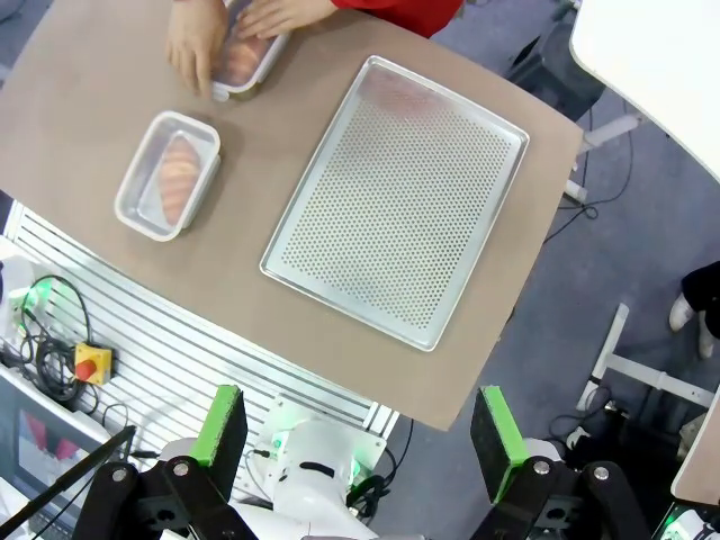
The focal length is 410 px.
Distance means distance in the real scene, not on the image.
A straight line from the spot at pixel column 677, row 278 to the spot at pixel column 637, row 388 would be 23.2 inches long.
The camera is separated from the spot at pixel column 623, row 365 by 54.8 inches.
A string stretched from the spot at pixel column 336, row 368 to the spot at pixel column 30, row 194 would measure 27.4 inches.
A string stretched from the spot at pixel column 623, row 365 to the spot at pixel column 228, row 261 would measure 60.5 inches.
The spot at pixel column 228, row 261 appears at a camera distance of 24.8 inches.
